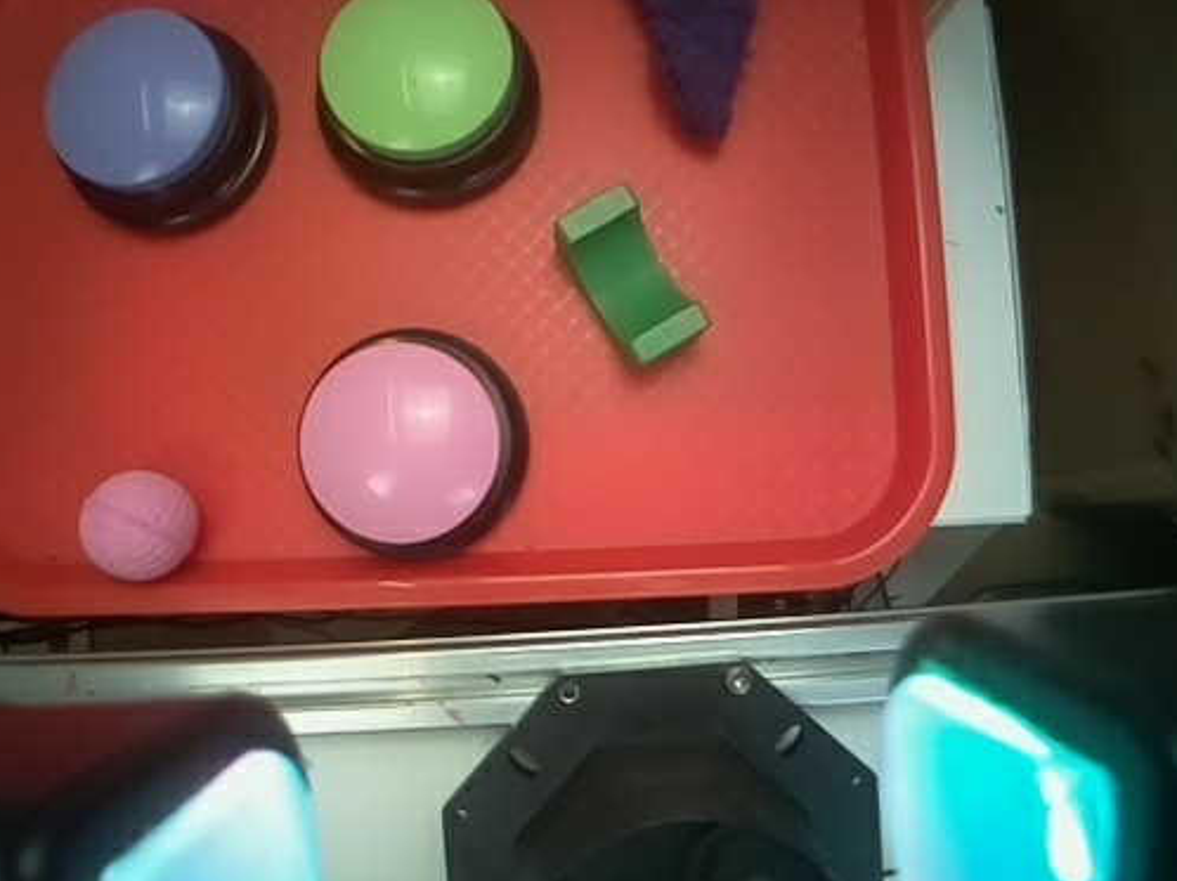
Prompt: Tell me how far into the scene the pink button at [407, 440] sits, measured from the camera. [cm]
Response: 27.5 cm.

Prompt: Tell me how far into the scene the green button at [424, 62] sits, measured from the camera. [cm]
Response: 28.4 cm.

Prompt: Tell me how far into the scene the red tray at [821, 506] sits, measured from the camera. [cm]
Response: 31.0 cm.

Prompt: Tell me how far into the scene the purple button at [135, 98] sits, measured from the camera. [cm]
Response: 28.4 cm.

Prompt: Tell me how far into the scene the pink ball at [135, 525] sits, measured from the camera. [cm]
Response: 27.5 cm.

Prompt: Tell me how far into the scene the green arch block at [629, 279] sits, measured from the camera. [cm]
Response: 29.7 cm.

